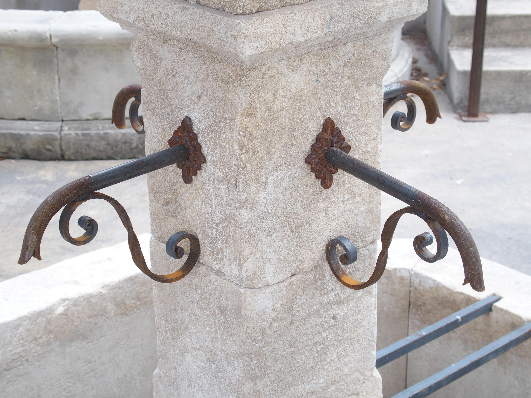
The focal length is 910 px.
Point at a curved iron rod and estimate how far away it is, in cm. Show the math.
Position in the image: (91, 187)
Edges: (24, 235), (183, 144)
Apparent size = √((183 − 24)² + (235 − 144)²) = 183 px
Actual size ≈ 26.2 cm
Distance = focal length × actual size / apparent size = 910 × 26.2 / 183 = 130.3 cm
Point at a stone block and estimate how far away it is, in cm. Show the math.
Position in the image: (91, 63)
Edges: (88, 10), (94, 118)
Apparent size = √((94 − 88)² + (118 − 10)²) = 108 px
Actual size ≈ 42.3 cm
Distance = focal length × actual size / apparent size = 910 × 42.3 / 108 = 356.4 cm
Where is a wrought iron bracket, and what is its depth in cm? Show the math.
Position in the image: (115, 175)
Edges: (19, 263), (198, 142)
Apparent size = √((198 − 19)² + (263 − 142)²) = 216 px
Actual size ≈ 31.7 cm
Distance = focal length × actual size / apparent size = 910 × 31.7 / 216 = 133.6 cm
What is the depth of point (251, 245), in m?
1.390
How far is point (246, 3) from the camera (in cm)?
123.1
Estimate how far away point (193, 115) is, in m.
1.400
